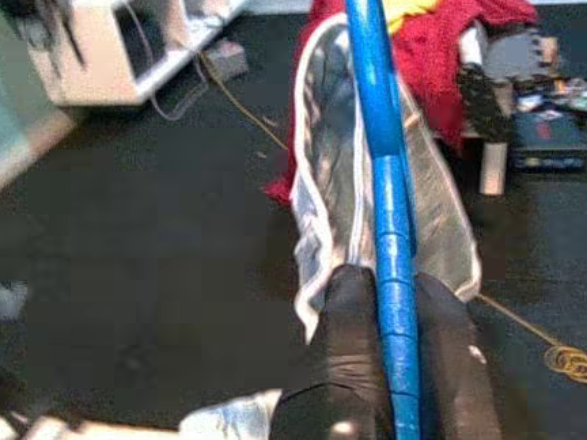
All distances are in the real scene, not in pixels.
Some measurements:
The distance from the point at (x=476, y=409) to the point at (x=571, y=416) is 40.9 in.
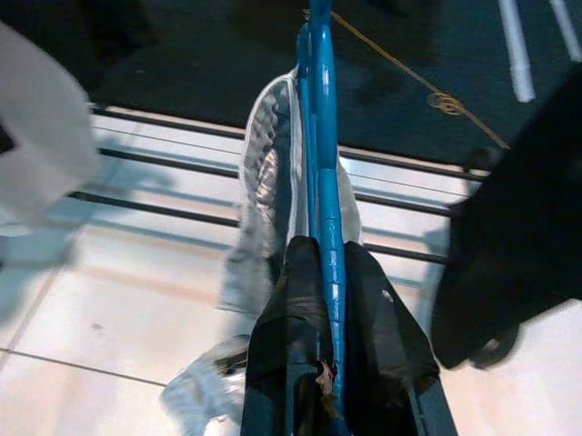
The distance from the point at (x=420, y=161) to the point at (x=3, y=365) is 38.6 in.
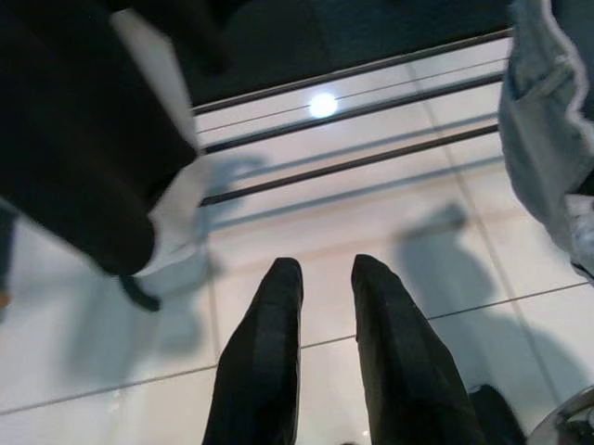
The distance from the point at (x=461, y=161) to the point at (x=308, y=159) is 12.5 in.
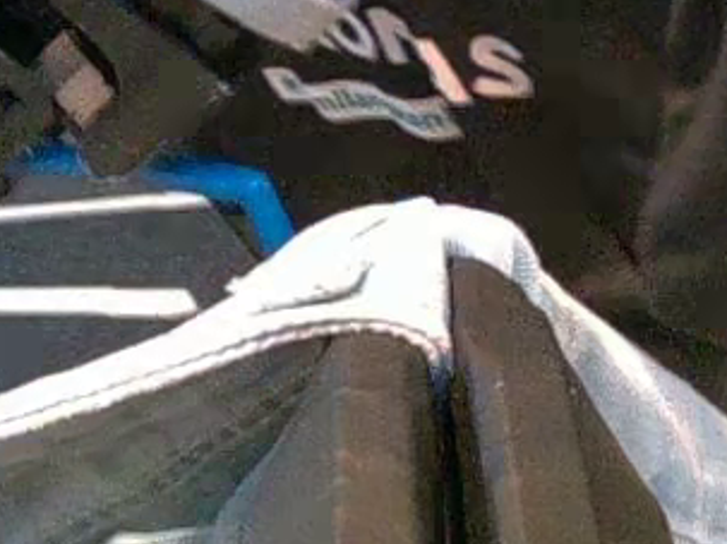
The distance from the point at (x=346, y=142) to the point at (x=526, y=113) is 5.6 in.
